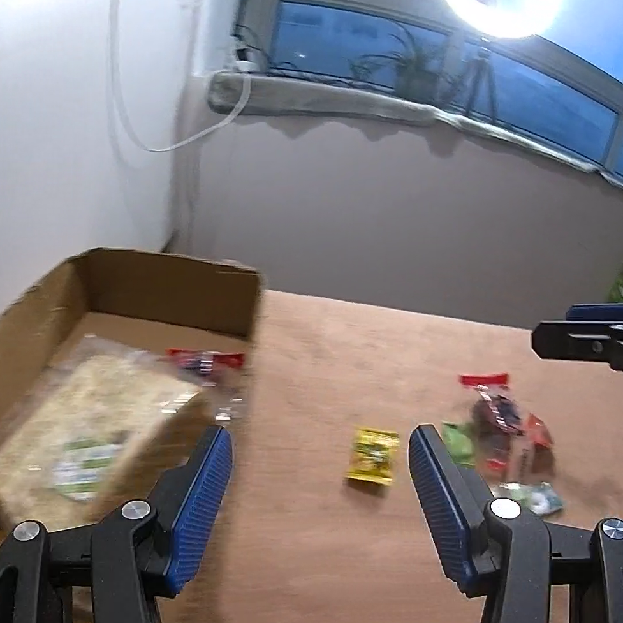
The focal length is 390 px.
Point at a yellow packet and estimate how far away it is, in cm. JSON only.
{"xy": [376, 447], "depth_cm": 24.9}
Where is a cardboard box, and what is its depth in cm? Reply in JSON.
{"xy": [156, 303], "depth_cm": 30.5}
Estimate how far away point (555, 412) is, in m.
0.308
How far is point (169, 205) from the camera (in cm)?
68.5
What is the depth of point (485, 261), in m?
0.810
